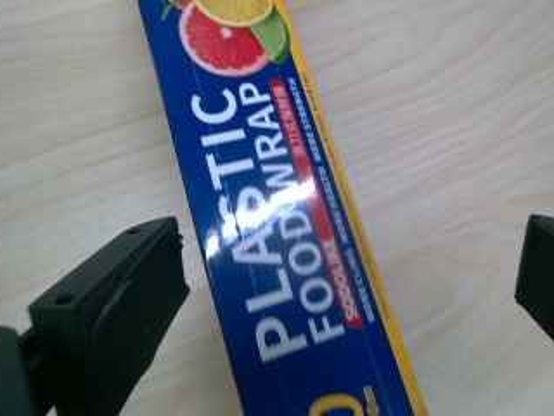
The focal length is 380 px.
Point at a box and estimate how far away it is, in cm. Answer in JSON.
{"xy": [312, 337], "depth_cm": 10.7}
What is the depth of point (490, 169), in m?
0.20
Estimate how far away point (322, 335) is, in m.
0.11
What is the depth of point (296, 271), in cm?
11.2
